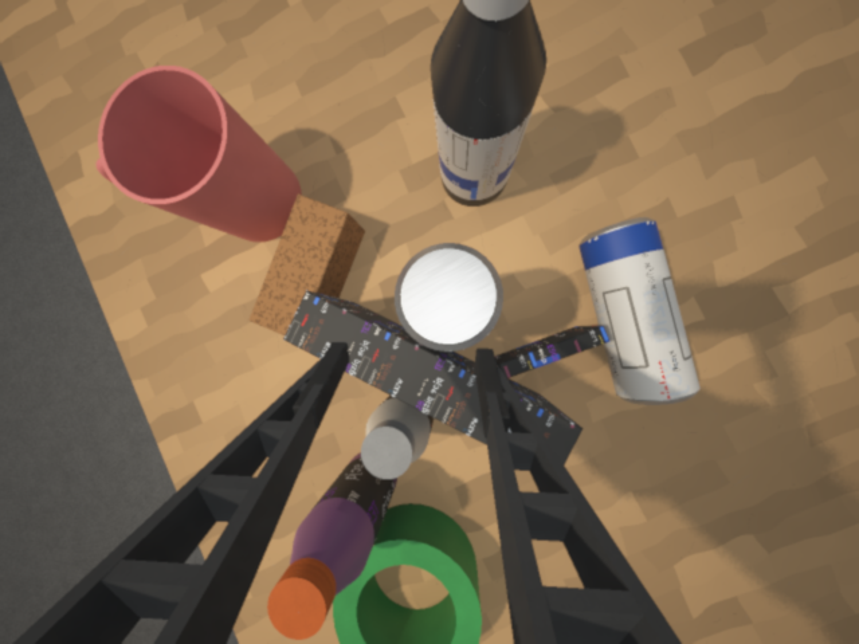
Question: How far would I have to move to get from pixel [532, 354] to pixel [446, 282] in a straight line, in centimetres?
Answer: 11.1

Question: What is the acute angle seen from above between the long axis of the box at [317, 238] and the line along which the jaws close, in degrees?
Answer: 71

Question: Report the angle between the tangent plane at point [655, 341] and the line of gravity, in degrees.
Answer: 77

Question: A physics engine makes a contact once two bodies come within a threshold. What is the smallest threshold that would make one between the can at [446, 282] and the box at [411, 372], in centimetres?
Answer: 0.5

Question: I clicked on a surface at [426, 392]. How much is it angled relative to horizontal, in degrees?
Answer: 0

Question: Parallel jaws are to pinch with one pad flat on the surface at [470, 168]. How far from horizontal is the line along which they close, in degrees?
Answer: 0

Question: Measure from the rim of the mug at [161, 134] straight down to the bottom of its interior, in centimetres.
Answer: 9.5

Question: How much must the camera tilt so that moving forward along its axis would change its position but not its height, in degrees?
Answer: 85

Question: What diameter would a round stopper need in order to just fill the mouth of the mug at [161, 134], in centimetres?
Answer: 8.4

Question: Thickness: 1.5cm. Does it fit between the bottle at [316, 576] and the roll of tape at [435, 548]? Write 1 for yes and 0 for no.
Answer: 0

